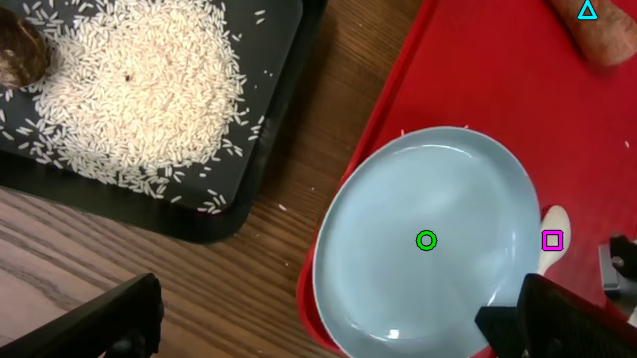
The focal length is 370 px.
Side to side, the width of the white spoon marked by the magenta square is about 0.9 inches.
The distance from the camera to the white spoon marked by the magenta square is 12.2 inches.
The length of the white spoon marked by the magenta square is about 1.9 inches.
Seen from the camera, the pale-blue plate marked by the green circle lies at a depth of 11.3 inches.
